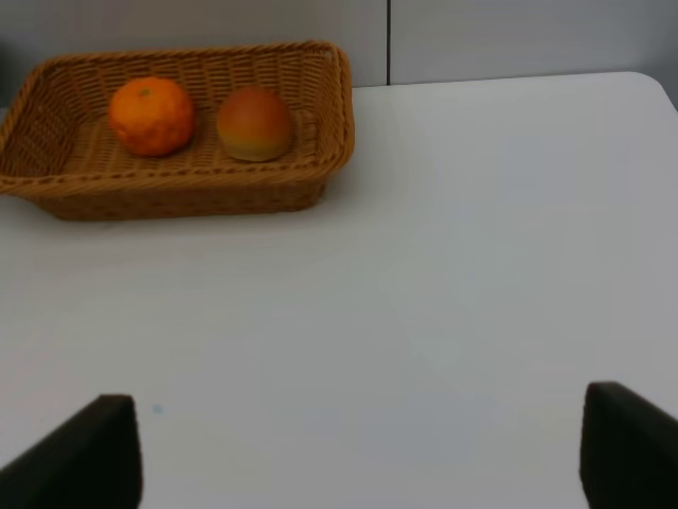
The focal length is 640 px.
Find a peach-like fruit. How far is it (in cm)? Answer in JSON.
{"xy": [255, 124], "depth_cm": 54.5}
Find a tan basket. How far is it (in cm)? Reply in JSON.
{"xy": [181, 195], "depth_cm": 51.7}
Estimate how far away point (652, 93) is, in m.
0.636
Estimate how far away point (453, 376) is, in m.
0.431
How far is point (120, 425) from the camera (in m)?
0.119
